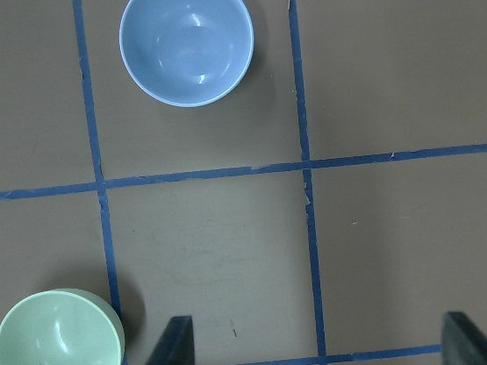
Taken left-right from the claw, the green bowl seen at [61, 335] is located 27.7 cm to the left.
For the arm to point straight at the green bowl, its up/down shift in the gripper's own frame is 16.6 cm down.
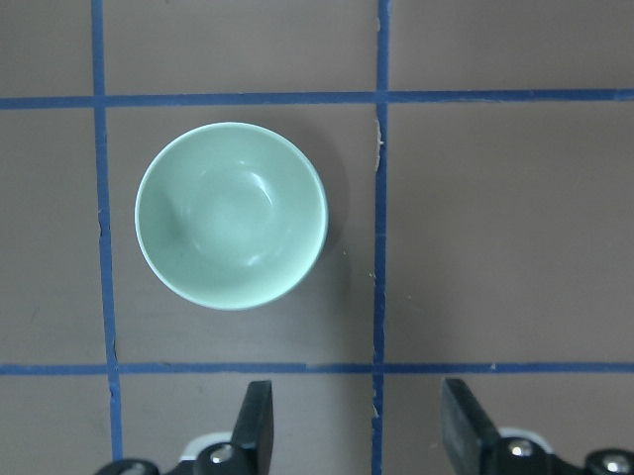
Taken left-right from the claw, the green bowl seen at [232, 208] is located 9.0 cm to the left.
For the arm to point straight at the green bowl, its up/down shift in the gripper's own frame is 5.7 cm up.
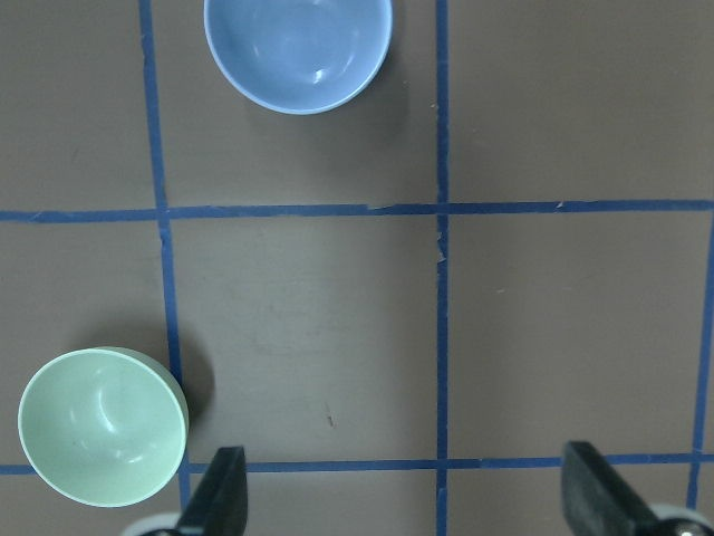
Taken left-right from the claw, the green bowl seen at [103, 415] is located 24.5 cm to the left.
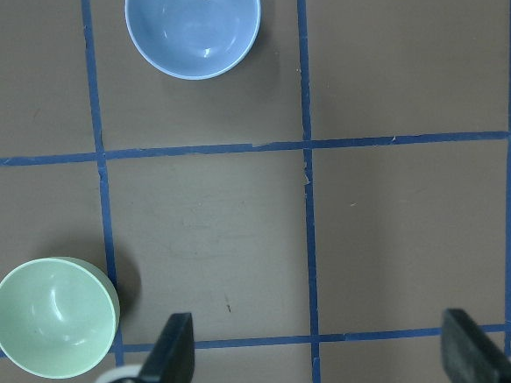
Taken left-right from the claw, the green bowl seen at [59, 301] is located 28.1 cm to the left.
